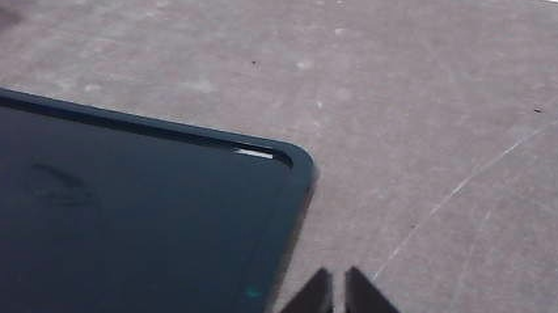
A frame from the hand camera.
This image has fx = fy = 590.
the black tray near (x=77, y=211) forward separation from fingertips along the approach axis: 0.164 meters
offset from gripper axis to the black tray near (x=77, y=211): 0.131 meters left, 0.069 meters down
